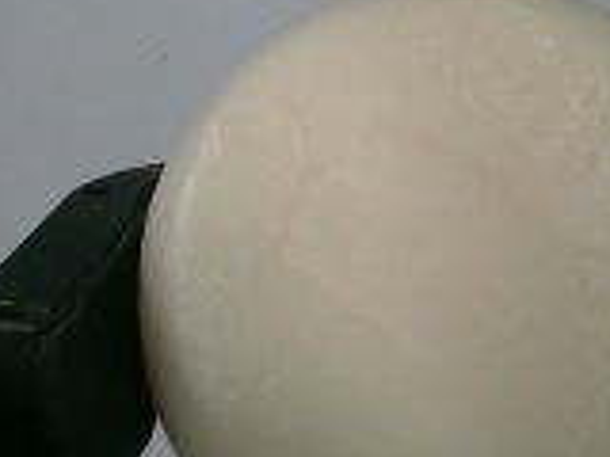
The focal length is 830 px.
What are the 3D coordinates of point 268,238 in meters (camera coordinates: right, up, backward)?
(-0.003, -0.001, -0.074)

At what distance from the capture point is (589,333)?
0.069 m

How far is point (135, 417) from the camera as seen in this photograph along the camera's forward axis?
8.3cm

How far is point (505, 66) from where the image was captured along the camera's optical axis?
0.238ft

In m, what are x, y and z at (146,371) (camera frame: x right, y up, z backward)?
(-0.015, -0.013, -0.082)

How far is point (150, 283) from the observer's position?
3.10 inches

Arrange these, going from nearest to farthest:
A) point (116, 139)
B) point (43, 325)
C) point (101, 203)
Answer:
point (43, 325) → point (101, 203) → point (116, 139)

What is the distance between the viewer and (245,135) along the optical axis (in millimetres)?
77

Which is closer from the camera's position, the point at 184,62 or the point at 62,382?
the point at 62,382

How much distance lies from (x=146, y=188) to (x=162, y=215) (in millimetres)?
14

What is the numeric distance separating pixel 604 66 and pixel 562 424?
31mm

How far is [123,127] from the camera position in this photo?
238 millimetres

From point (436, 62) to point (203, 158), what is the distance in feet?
0.076

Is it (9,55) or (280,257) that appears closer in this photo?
(280,257)

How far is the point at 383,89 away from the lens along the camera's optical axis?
0.074m

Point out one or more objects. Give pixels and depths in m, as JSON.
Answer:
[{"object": "round white soap bar", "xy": [474, 295], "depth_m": 0.070}]

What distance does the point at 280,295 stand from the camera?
0.239 feet
